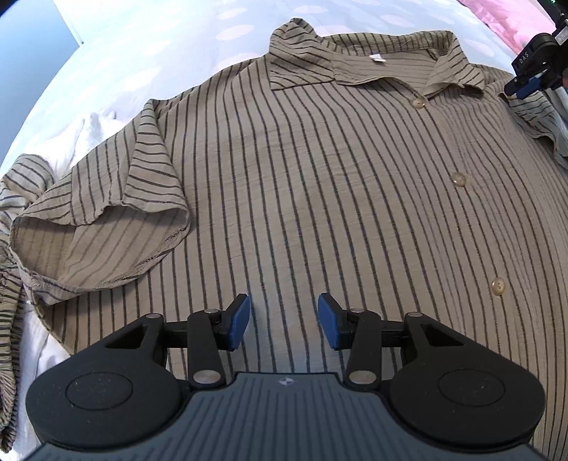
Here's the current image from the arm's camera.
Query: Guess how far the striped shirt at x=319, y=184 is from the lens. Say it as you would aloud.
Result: Two hundred twenty-one millimetres
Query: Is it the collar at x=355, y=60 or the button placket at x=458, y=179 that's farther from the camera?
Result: The collar
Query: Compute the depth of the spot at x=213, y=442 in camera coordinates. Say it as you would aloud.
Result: Forty-one millimetres
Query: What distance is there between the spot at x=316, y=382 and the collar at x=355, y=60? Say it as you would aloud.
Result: Three hundred seventy-three millimetres
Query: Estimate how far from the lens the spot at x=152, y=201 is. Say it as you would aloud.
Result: Two hundred seven millimetres
